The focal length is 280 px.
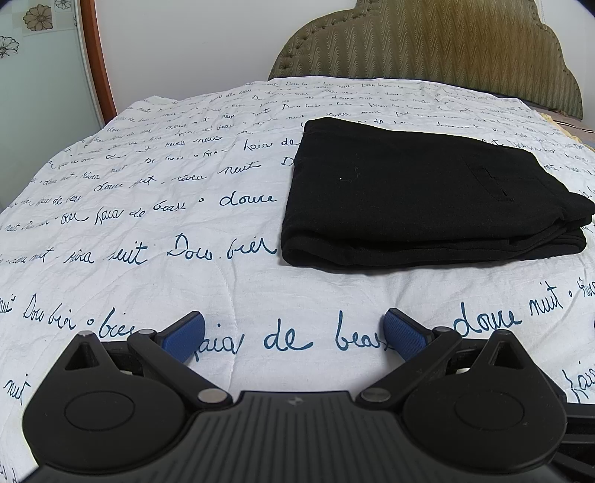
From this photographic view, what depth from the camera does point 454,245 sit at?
0.15 meters

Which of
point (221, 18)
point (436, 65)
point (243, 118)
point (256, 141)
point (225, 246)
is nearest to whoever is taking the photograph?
point (225, 246)

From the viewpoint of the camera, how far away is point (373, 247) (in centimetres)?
15.7

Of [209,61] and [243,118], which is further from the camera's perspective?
[209,61]

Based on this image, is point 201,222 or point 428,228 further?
point 201,222

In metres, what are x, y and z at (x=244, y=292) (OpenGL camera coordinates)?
(-0.029, -0.025, -0.151)

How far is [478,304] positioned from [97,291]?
241mm

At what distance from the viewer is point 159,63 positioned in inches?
34.86

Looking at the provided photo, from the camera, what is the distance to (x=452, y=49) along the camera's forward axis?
85.9 centimetres

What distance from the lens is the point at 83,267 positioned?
0.578 feet

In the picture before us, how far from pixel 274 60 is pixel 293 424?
3.927ft

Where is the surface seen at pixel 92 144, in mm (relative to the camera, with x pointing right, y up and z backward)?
(-457, 231, -466)

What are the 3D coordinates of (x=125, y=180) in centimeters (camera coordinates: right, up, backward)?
(-21.8, 8.6, -29.9)

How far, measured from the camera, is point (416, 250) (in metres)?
0.15

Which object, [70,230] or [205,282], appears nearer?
[205,282]

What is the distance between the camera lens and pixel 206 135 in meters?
0.40

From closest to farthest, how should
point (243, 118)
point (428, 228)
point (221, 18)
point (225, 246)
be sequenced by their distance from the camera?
point (428, 228) < point (225, 246) < point (243, 118) < point (221, 18)

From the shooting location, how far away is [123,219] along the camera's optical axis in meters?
0.23

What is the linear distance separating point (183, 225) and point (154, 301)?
75 millimetres

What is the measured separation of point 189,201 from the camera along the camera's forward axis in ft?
0.78

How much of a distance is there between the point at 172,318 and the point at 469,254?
0.18 m

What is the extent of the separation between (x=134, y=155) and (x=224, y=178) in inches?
9.00

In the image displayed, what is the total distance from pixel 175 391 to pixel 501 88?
1.64 metres
